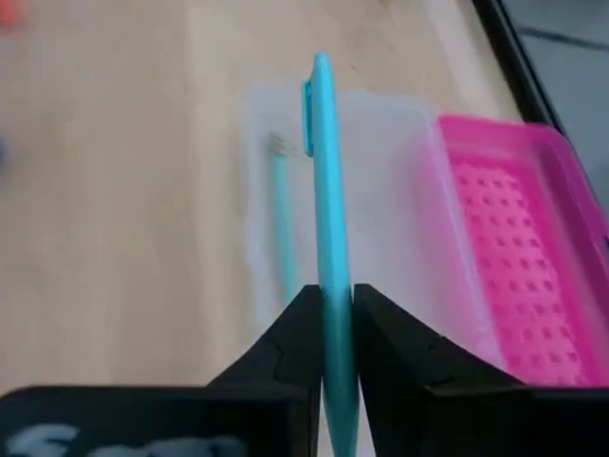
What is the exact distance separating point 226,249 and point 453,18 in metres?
0.347

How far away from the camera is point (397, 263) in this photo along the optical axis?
0.882ft

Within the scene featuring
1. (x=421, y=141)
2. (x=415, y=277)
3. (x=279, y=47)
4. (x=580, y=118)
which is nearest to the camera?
(x=415, y=277)

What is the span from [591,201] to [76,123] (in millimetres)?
371

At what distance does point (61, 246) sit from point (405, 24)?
0.347 meters

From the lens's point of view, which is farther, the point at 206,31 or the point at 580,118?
the point at 580,118

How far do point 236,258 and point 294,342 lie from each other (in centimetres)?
17.3

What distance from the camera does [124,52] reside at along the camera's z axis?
27.3 centimetres

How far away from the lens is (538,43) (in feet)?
6.905

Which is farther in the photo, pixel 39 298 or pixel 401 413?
pixel 39 298

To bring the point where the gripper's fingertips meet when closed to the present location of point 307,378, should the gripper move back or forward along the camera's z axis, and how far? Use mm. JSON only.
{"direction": "back", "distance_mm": 49}

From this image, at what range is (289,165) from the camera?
275mm

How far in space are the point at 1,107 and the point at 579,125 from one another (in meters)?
2.268

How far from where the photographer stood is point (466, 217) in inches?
12.02

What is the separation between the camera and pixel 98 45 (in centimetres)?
26.9

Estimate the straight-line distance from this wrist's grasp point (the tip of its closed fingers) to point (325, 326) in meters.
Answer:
0.013

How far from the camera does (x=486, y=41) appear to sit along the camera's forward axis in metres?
0.419

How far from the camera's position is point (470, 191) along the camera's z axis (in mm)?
318

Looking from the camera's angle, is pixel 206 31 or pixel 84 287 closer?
pixel 84 287

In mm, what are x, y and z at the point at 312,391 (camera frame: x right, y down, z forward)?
(1, 25, 62)

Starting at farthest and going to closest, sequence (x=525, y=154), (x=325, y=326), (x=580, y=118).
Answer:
(x=580, y=118) → (x=525, y=154) → (x=325, y=326)

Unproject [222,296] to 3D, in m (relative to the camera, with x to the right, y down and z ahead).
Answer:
(-0.046, 0.038, 0.228)

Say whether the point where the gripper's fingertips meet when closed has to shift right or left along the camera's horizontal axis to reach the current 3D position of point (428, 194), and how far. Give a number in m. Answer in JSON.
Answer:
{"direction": "right", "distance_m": 0.075}

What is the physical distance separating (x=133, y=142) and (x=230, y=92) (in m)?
0.079

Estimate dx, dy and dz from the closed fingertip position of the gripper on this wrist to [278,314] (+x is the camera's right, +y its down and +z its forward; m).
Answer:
(-0.023, 0.029, 0.122)

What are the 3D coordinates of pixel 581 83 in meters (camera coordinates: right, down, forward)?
(1.393, -0.731, 2.083)

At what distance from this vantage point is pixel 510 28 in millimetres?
408
